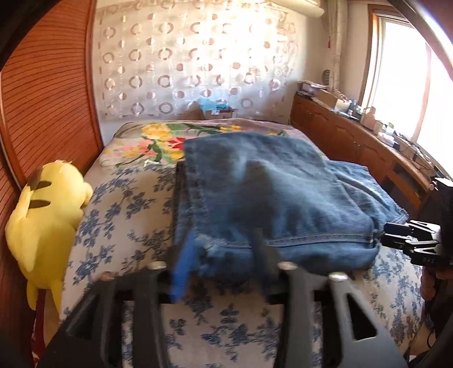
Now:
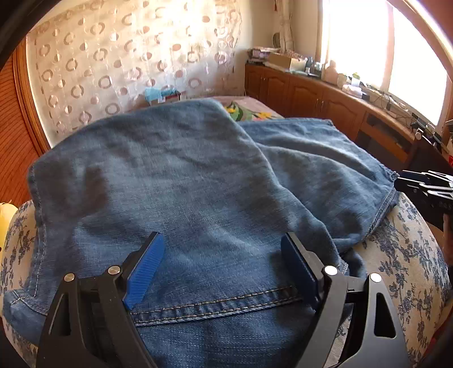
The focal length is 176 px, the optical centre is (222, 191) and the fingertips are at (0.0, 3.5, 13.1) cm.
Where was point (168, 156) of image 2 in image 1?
[293, 167]
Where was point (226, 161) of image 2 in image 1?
[321, 177]
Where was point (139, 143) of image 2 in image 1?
[277, 155]
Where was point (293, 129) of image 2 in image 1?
[344, 170]
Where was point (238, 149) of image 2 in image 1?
[325, 173]
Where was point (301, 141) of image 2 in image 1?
[349, 179]
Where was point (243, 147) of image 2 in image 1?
[327, 173]
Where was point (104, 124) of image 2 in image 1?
[255, 136]
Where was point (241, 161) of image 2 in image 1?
[327, 179]
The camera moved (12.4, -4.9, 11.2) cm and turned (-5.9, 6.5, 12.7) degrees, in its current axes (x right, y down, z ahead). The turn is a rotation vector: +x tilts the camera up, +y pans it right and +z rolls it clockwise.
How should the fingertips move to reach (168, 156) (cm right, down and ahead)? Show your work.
In image 1: (293, 167)
Lens distortion: too large to triangulate
Estimated depth ≈ 14.4 cm
Right of the camera ≈ -4.7 cm
Down from the camera ≈ -3.0 cm
Offset = (right, down, depth) - fingertips = (-4.7, -3.0, 14.4) - (0.0, 3.5, 13.1) = (-4.7, -6.5, 1.3) cm
Between the fingers? no
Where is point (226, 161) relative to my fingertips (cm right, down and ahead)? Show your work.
In image 1: (321, 177)
Lens distortion: too large to triangulate
Estimated depth ≈ 14.2 cm
Right of the camera = (x - centre x) · depth / focal length = (226 - 222) · 14.2 / 176 = 0.3 cm
Down from the camera = (y - centre y) · depth / focal length = (161 - 191) · 14.2 / 176 = -2.4 cm
Offset = (right, down, depth) - fingertips = (0.3, -2.4, 14.2) - (0.0, 3.5, 13.1) = (0.3, -5.9, 1.1) cm
Between the fingers? no
